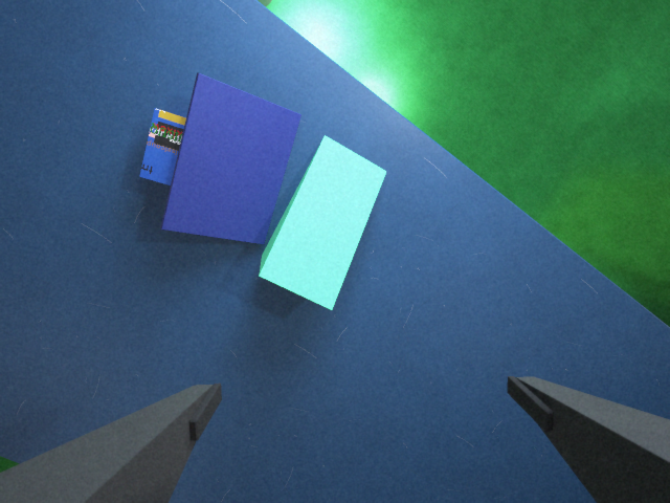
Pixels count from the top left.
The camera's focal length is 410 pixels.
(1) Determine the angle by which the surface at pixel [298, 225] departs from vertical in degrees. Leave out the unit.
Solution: 62
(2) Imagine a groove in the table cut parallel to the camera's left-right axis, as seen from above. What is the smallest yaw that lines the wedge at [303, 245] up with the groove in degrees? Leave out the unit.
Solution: 61
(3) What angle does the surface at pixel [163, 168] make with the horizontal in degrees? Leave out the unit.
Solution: 0
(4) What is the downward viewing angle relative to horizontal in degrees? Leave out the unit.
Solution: 74
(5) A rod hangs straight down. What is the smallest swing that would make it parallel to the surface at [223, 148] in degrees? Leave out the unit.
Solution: 62
